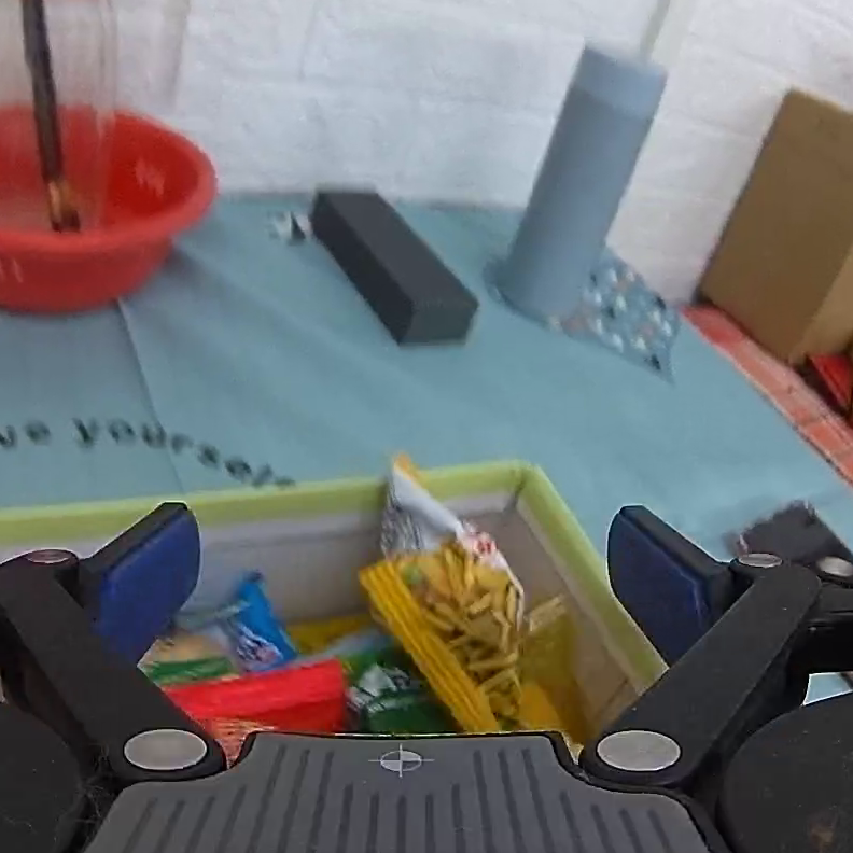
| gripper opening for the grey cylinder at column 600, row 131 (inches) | 2 |
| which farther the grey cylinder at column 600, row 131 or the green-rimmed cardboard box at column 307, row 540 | grey cylinder |
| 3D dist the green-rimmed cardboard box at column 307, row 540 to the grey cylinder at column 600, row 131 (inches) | 13 |
